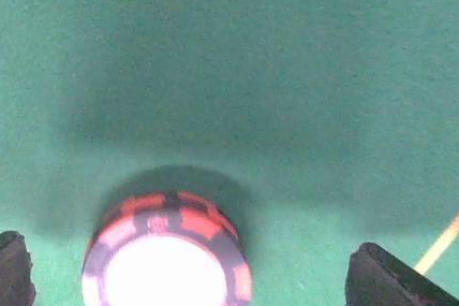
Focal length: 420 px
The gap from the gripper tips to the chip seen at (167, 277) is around 7 mm.
